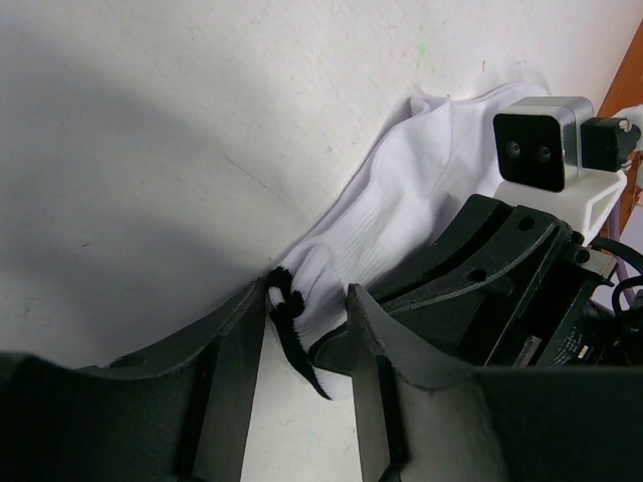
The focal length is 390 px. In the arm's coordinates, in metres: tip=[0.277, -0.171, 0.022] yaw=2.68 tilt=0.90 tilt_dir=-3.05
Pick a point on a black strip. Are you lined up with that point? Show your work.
Black strip: pixel (284, 313)
Going straight down, the gripper lands at: (295, 285)
Error right in the image ≈ -0.008 m
Error up in the image ≈ -0.009 m
Image right, in the arm's axes = (cos(yaw), sin(yaw)) = (cos(2.68), sin(2.68)) = (-0.895, 0.445)
Image up, in the arm's axes = (-sin(yaw), cos(yaw)) = (-0.445, -0.895)
Move = error right * image right + error up * image up = -0.008 * (-0.895, 0.445) + (-0.009) * (-0.445, -0.895) = (0.011, 0.004) m
New position = tip + move = (0.277, -0.171) + (0.011, 0.004) = (0.288, -0.167) m
Distance to move = sqrt(0.011^2 + 0.004^2) = 0.012 m
Lined up (within 0.02 m)? 0.012 < 0.02, so yes
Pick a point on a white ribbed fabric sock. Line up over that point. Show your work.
White ribbed fabric sock: pixel (436, 160)
Going straight down, the gripper lands at: (295, 285)
Error right in the image ≈ 0.100 m
Error up in the image ≈ 0.031 m
Image right, in the arm's axes = (cos(yaw), sin(yaw)) = (cos(2.68), sin(2.68)) = (-0.895, 0.445)
Image up, in the arm's axes = (-sin(yaw), cos(yaw)) = (-0.445, -0.895)
Move = error right * image right + error up * image up = 0.100 * (-0.895, 0.445) + 0.031 * (-0.445, -0.895) = (-0.103, 0.017) m
New position = tip + move = (0.277, -0.171) + (-0.103, 0.017) = (0.174, -0.154) m
Distance to move = sqrt((-0.103)^2 + 0.017^2) = 0.104 m
Lined up already (within 0.02 m)? 0.104 >= 0.02, so no
